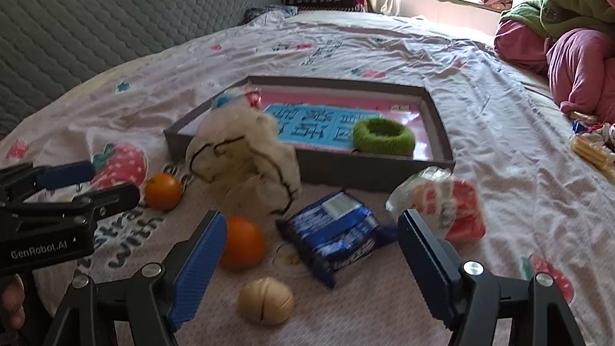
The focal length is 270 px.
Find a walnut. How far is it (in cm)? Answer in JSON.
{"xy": [266, 301], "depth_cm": 13.0}
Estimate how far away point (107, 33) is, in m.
0.612
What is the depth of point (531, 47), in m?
0.670
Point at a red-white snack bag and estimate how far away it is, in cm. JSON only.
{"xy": [445, 203], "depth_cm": 16.3}
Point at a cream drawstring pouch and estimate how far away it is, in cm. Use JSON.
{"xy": [246, 159], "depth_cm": 22.3}
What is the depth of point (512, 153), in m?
0.292
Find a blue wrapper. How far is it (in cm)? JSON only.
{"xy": [339, 236], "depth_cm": 17.1}
